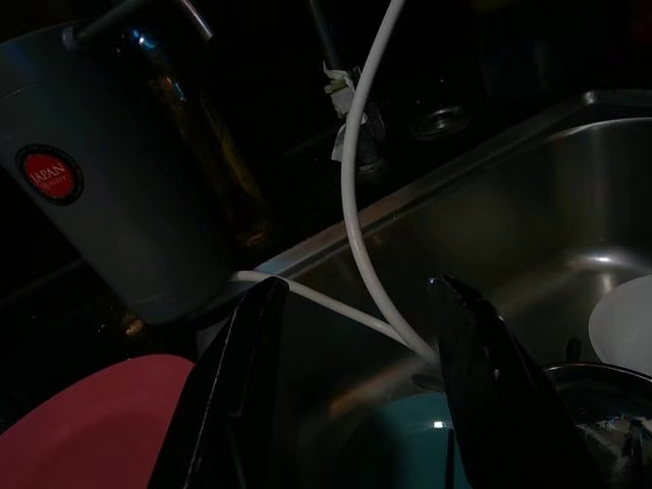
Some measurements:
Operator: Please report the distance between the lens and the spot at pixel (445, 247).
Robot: 45 cm
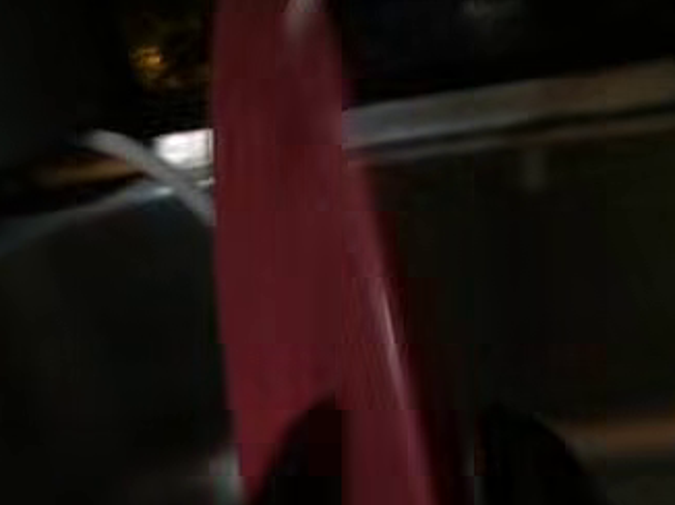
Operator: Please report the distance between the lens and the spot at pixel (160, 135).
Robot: 40 cm
